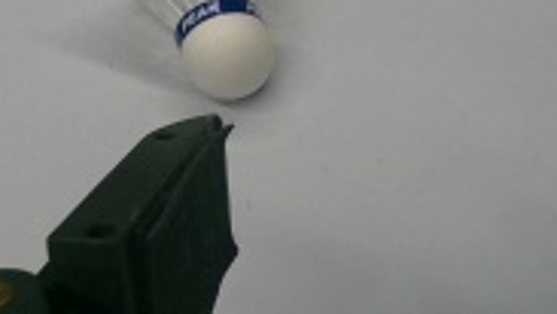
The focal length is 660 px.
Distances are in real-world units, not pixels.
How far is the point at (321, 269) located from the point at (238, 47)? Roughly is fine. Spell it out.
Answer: seven centimetres
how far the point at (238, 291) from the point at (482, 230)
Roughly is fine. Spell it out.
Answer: six centimetres
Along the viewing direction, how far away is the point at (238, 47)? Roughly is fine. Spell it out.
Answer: eighteen centimetres
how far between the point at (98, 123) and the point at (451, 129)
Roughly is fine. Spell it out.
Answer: ten centimetres
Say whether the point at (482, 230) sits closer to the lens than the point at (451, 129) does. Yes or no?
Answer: yes
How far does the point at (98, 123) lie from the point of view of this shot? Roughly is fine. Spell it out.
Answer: twenty-one centimetres
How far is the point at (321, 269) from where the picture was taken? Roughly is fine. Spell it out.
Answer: fifteen centimetres
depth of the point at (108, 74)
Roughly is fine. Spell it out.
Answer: twenty-two centimetres
